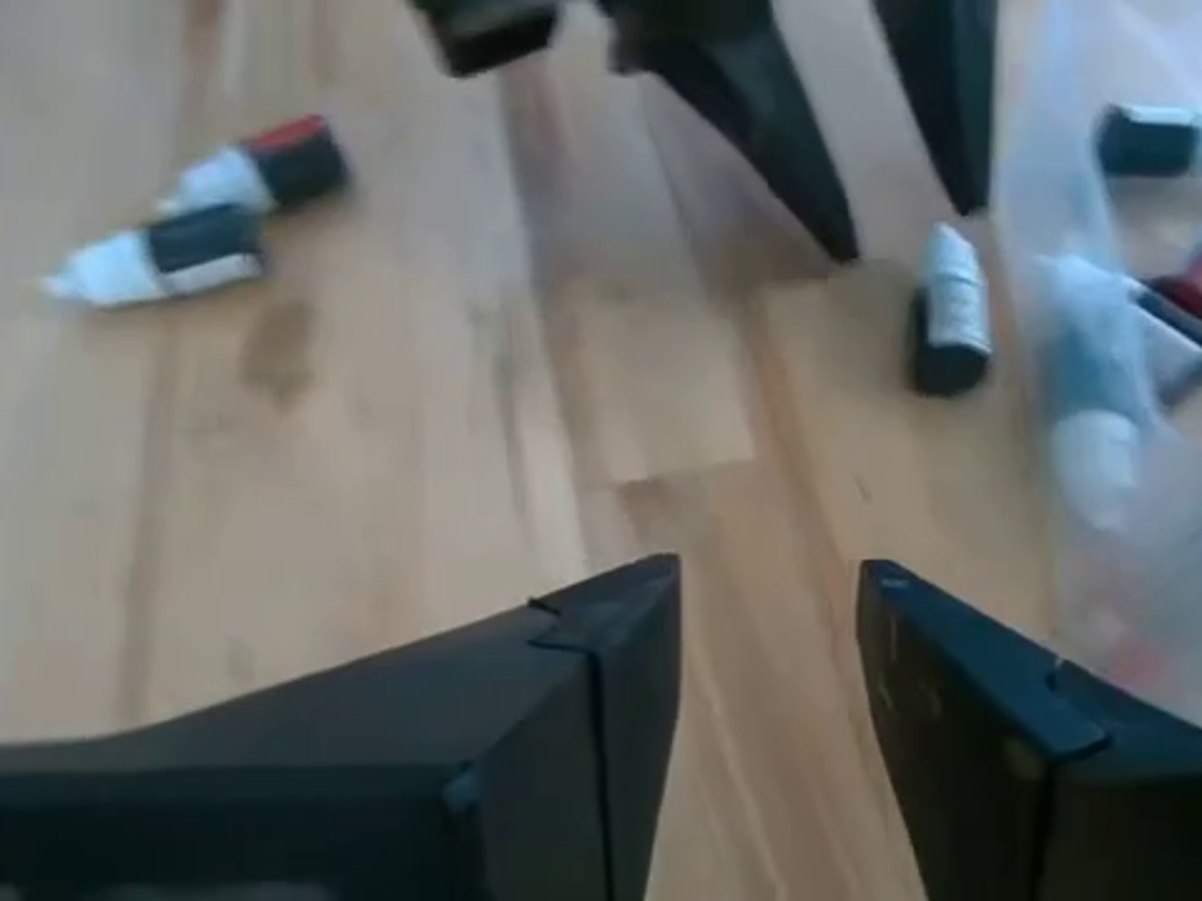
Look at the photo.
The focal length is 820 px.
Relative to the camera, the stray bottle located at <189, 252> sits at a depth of 20.0 centimeters.
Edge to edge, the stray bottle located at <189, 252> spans 1.7 centimeters.
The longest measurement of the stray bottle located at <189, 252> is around 5.2 centimeters.
